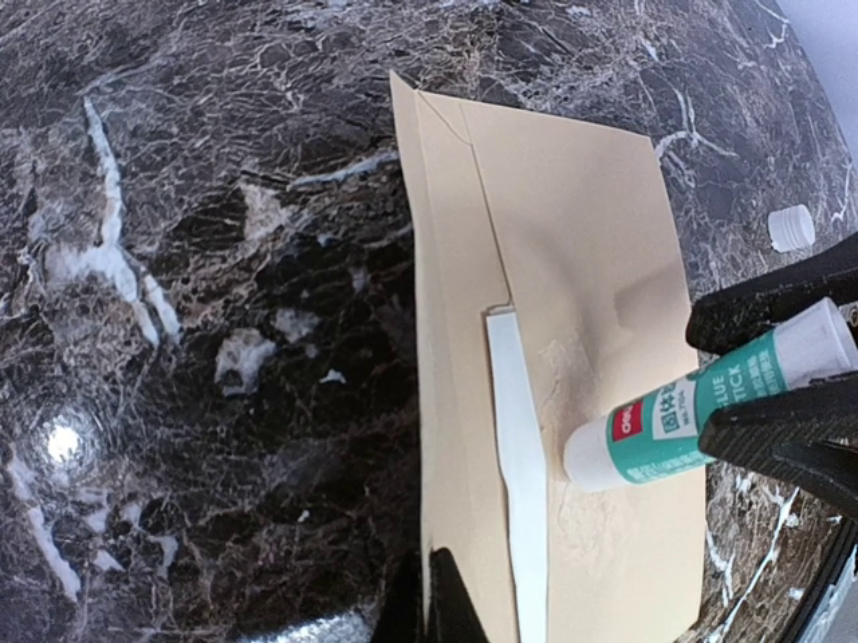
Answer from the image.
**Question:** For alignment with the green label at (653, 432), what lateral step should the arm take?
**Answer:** right 5.5 cm

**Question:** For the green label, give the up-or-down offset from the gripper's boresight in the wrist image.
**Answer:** up 2.2 cm

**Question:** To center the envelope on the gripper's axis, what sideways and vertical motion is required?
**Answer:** right 3.5 cm; up 6.2 cm

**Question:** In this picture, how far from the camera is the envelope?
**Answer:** around 13.6 cm

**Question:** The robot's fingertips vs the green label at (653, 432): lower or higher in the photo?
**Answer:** lower

